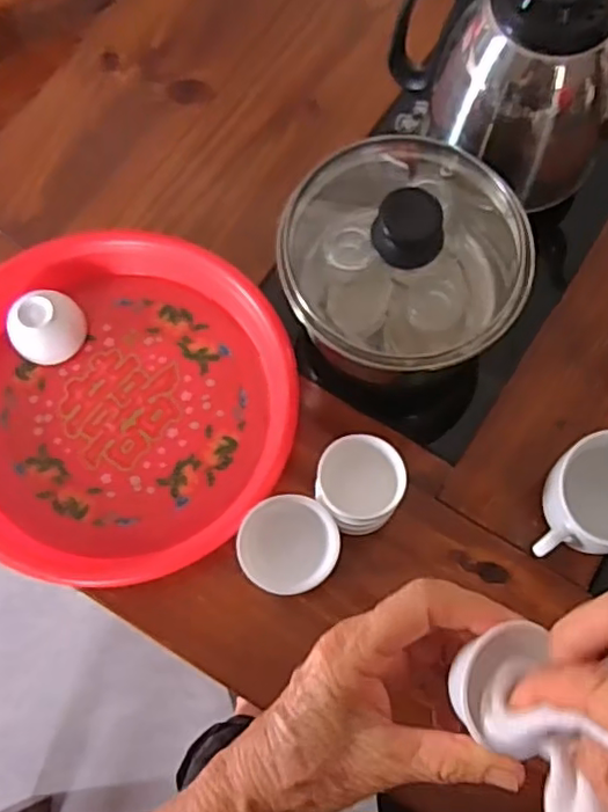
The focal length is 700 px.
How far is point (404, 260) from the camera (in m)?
0.42
